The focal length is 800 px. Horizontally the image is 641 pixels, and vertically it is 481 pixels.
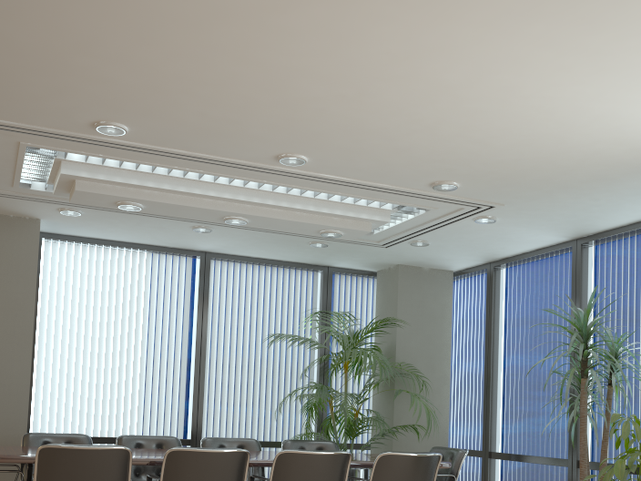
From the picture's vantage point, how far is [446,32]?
4.17 meters

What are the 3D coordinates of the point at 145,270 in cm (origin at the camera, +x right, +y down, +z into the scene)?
(-207, 35, 955)

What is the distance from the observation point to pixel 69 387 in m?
8.98

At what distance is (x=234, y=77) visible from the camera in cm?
481

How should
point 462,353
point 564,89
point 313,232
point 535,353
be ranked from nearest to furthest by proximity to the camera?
point 564,89 → point 313,232 → point 535,353 → point 462,353

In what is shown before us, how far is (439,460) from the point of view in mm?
6580

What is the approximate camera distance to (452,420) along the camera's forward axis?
1024 cm

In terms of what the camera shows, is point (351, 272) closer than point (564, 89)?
No

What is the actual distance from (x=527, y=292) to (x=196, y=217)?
4.04 meters

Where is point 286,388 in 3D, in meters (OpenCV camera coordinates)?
(-0.43, 1.85, 9.97)

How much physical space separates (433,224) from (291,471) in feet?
10.0

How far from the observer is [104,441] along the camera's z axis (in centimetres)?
891

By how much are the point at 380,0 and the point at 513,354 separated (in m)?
6.22

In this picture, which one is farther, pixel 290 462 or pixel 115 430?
pixel 115 430

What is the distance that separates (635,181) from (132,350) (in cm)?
579

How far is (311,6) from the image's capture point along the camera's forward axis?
157 inches

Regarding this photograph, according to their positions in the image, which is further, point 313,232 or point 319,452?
point 313,232

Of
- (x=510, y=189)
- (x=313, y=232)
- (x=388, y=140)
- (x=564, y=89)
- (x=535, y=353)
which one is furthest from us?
(x=535, y=353)

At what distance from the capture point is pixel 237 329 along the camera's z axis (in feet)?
32.5

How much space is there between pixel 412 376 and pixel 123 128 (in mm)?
5326

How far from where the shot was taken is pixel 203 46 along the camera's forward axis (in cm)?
443

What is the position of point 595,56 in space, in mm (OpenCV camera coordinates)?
(1427, -940, 4361)

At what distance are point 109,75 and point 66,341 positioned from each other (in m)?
4.99
